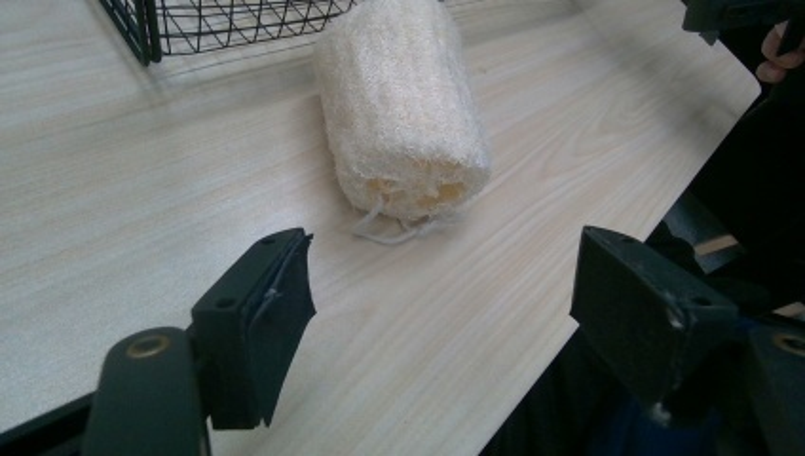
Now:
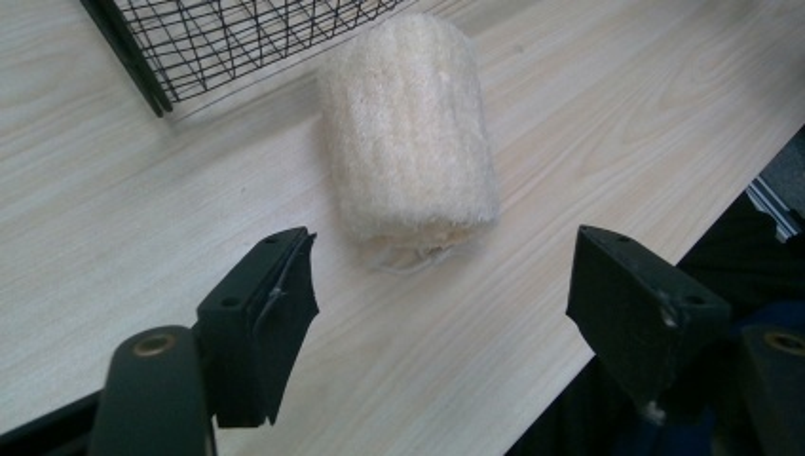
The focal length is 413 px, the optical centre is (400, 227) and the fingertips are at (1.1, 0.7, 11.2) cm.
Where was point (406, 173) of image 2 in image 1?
[412, 109]
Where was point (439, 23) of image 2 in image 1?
[436, 0]
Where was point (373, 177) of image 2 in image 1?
[379, 114]
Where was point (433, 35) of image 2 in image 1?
[432, 6]
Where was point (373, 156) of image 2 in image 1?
[379, 97]
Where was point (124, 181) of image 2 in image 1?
[95, 124]
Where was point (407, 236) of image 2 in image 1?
[401, 188]
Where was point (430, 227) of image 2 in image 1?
[430, 168]
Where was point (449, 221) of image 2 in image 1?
[451, 159]
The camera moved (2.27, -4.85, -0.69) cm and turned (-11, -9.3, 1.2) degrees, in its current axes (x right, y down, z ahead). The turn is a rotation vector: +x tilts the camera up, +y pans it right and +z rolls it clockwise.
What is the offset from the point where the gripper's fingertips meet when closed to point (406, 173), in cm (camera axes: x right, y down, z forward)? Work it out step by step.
In image 1: (412, 109)
Lens distortion: small
Corrected for the turn = (412, 109) rotated by (11, 9.3, -1.2) degrees = (480, 13)
Shift in y = 13 - 173 = -160 px
Pixels from centre = 13 - 227 = -214 px
Depth = (focal length * move down - pixels from centre * move ahead) / shift = (413 * (-4.85) - (-214) * (-0.69)) / (-160) = (-2003.05 - 147.66) / (-160) = -2150.71 / (-160) = 13.4 cm
Right of the camera = (x - centre x) * depth / focal length = (406 - 400) * 13.4 / 413 = 0.2 cm
Down from the camera = (y - centre y) * depth / focal length = (173 - 227) * 13.4 / 413 = -1.8 cm
Offset = (right, down, depth) - fingertips = (0.2, -1.8, 13.4) - (1.1, 0.7, 11.2) = (-0.9, -2.5, 2.2) cm
If I closed now, would that point be between the fingertips? no
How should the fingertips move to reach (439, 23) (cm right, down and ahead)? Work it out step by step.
In image 1: (436, 0)
Lens distortion: small
Corrected for the turn = (436, 0) rotated by (11, 9.3, -1.2) degrees = (509, -128)
Shift in y = -128 - 23 = -151 px
Pixels from centre = -128 - 227 = -355 px
Depth = (focal length * move down - pixels from centre * move ahead) / shift = (413 * (-4.85) - (-355) * (-0.69)) / (-151) = (-2003.05 - 244.95) / (-151) = -2248 / (-151) = 14.9 cm
Right of the camera = (x - centre x) * depth / focal length = (439 - 400) * 14.9 / 413 = 1.4 cm
Down from the camera = (y - centre y) * depth / focal length = (23 - 227) * 14.9 / 413 = -7.4 cm
Offset = (right, down, depth) - fingertips = (1.4, -7.4, 14.9) - (1.1, 0.7, 11.2) = (0.3, -8.1, 3.7) cm
If I closed now, would that point be between the fingertips? no
